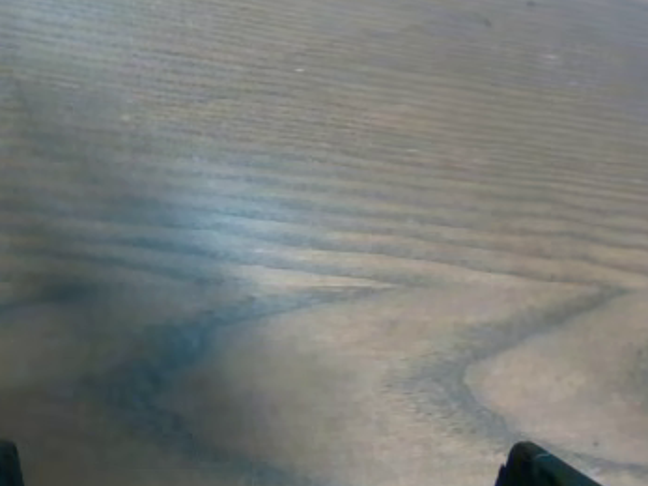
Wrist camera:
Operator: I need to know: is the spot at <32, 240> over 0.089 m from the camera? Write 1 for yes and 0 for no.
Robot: 1
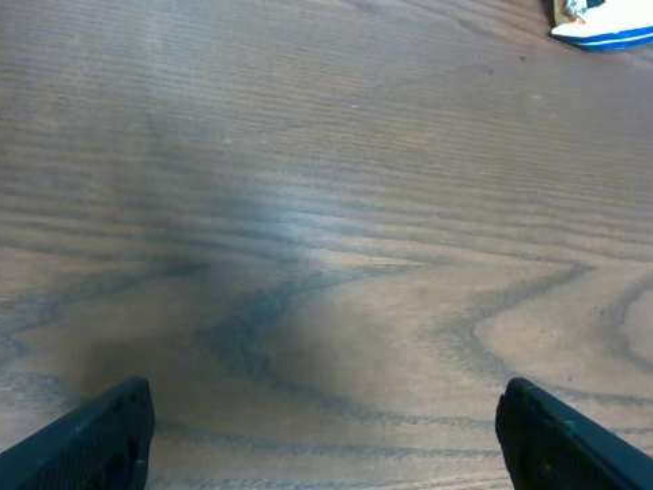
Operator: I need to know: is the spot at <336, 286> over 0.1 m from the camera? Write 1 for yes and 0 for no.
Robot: 1
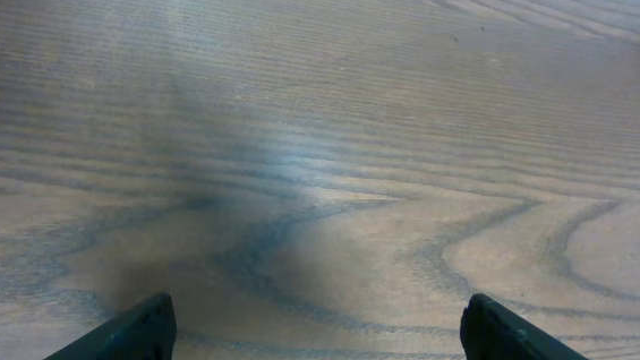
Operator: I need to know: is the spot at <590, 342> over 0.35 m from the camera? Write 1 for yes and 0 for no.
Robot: 0
